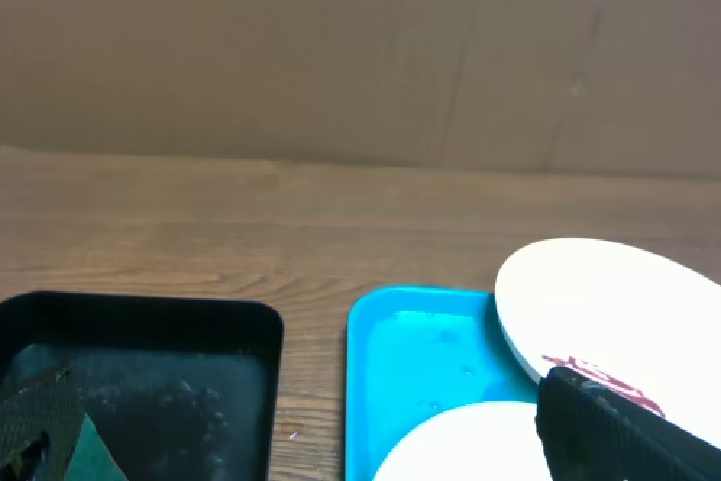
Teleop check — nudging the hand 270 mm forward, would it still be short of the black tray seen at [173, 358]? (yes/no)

no

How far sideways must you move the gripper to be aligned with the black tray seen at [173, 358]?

Laterally, the black tray seen at [173, 358] lies away from the gripper tips by 93 mm to the left.

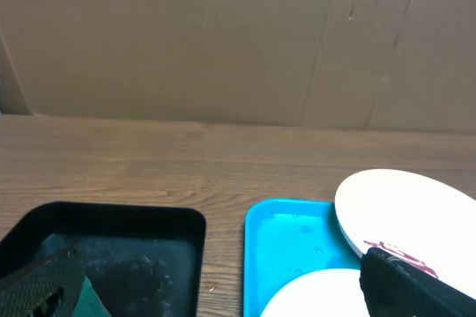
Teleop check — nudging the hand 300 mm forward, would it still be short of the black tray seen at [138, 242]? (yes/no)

no

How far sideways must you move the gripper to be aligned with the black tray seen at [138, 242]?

Laterally, the black tray seen at [138, 242] lies away from the gripper tips by 93 mm to the left.

